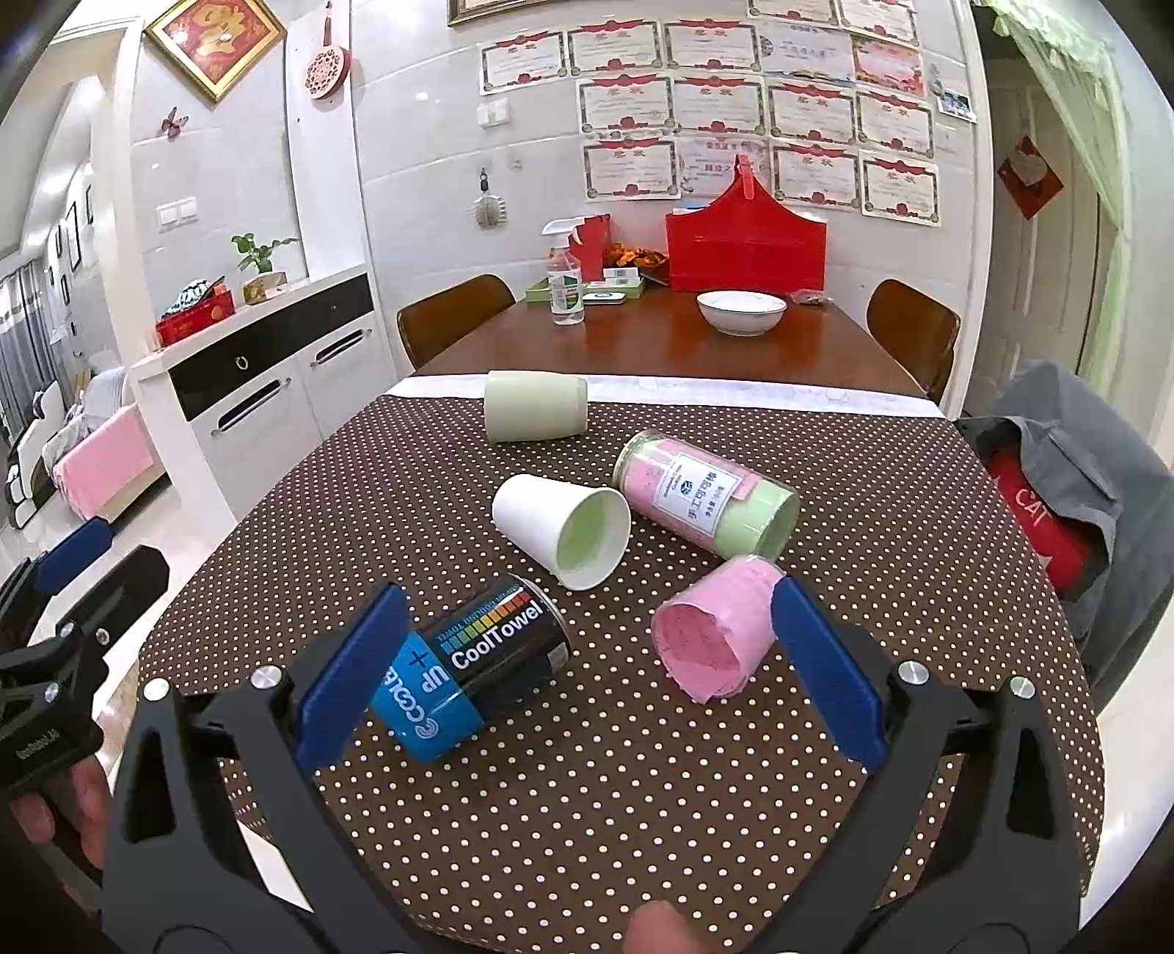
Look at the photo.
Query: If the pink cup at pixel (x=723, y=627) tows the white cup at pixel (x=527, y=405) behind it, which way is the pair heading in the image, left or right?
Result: Right
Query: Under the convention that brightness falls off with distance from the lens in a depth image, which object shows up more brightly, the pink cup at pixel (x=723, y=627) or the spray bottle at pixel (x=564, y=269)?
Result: The pink cup
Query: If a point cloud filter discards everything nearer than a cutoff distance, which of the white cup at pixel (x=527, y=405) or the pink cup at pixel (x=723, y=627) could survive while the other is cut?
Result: The white cup
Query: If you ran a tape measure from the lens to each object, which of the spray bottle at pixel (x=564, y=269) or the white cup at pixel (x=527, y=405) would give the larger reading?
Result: The spray bottle
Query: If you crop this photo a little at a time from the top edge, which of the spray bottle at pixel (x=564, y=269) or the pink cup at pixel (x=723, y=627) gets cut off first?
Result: The spray bottle
